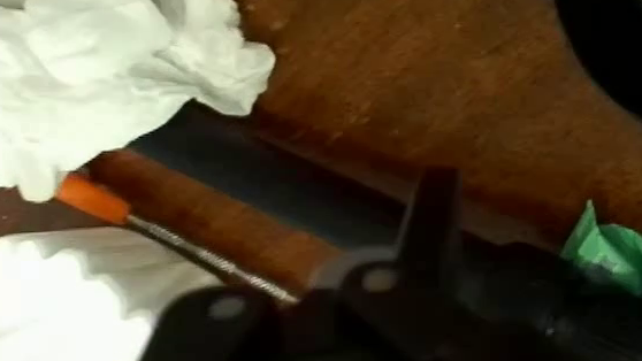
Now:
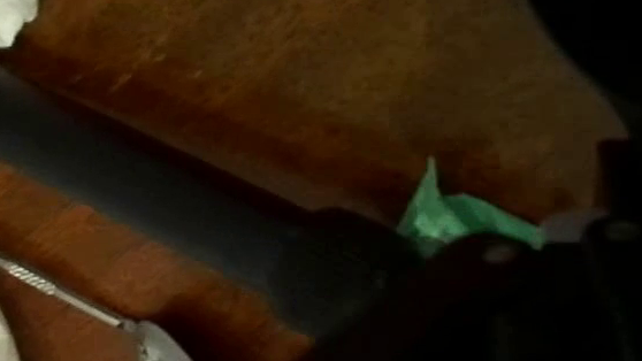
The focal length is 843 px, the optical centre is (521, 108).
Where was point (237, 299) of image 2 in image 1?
hidden
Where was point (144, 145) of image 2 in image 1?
[366, 195]
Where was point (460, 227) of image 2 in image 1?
[614, 252]
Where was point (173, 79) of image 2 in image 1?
[375, 136]
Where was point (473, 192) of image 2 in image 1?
[621, 222]
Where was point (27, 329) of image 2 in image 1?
hidden
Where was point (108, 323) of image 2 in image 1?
hidden
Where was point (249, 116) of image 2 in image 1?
[437, 164]
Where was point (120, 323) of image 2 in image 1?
hidden
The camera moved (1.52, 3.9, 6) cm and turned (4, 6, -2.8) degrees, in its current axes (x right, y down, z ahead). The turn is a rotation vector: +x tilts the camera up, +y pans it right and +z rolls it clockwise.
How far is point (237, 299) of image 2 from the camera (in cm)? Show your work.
In image 1: hidden, so can't triangulate
Depth ≈ 28.1 cm
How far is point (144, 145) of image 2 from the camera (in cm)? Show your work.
In image 1: (366, 195)
Lens distortion: small
Corrected for the turn = (366, 195) rotated by (-4, -6, 2.8) degrees = (265, 248)
Shift in x = 265 − 144 = 121 px
Pixels from centre = 265 − 521 = -256 px
Depth = (focal length × move right − pixels from centre × move ahead) / shift = (843 × 1.52 − (-256) × 6) / 121 = (1281.36 − (-1536)) / 121 = 2817.36 / 121 = 23.3 cm
